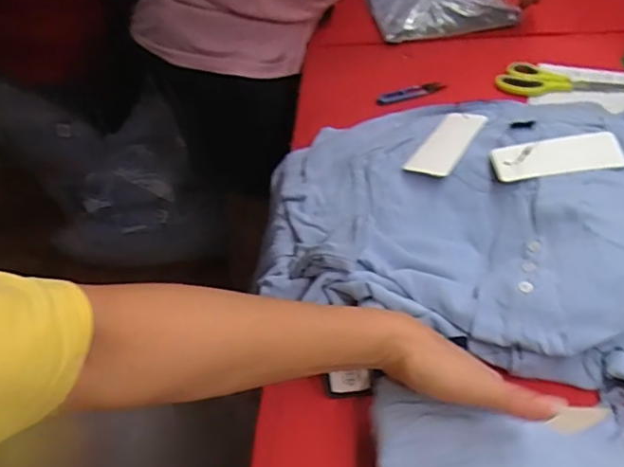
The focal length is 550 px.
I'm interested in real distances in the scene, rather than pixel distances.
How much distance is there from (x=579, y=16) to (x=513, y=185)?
0.663m

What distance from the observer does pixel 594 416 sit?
0.430 metres

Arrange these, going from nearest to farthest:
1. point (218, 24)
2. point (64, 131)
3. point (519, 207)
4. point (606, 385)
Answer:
1. point (606, 385)
2. point (519, 207)
3. point (218, 24)
4. point (64, 131)

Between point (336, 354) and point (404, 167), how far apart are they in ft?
0.899

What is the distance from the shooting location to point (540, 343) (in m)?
0.441

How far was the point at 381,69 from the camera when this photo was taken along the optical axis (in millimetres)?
900

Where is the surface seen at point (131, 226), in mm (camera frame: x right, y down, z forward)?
(-497, -18, 1503)

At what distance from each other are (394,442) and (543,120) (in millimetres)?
392

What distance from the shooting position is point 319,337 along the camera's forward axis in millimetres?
363

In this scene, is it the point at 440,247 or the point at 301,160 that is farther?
the point at 301,160

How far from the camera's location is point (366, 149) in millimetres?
625

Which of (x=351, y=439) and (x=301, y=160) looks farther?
(x=301, y=160)

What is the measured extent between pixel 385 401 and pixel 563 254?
20.7 centimetres

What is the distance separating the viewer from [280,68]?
865 mm

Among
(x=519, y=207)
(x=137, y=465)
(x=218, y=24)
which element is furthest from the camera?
(x=137, y=465)

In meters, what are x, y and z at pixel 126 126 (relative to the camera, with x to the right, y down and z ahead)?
(-0.454, -0.262, 1.347)

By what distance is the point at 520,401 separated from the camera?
0.339m

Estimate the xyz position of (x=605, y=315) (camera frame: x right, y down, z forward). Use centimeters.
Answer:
(23.2, 6.5, 43.3)

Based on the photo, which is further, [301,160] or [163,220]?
[163,220]

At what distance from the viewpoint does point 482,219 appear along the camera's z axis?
558 mm

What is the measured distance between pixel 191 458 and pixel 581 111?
0.892 meters

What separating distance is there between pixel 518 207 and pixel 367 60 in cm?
44.9

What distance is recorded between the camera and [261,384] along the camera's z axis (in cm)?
37.2
